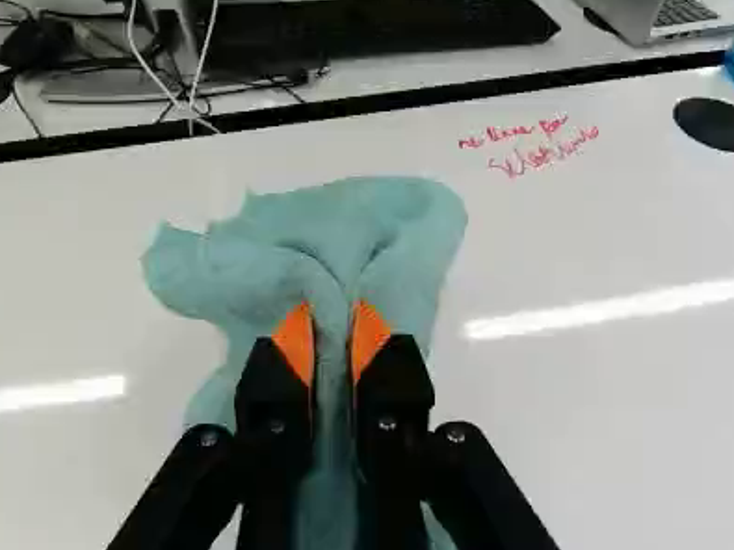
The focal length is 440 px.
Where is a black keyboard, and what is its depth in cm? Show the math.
Location: (261, 36)
Edges: (213, 39), (556, 25)
Apparent size = sqrt((556 - 213)**2 + (39 - 25)**2) = 343 px
Physical size ~ 42.6 cm
Distance from the camera = focal length * physical size / apparent size = 440 * 42.6 / 343 = 54.6 cm
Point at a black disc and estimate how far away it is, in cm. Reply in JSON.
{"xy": [721, 127], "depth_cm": 47.0}
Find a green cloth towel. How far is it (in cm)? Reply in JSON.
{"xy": [214, 275], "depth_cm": 18.9}
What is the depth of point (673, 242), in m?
0.387
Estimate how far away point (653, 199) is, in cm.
41.6
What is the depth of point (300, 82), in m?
0.517
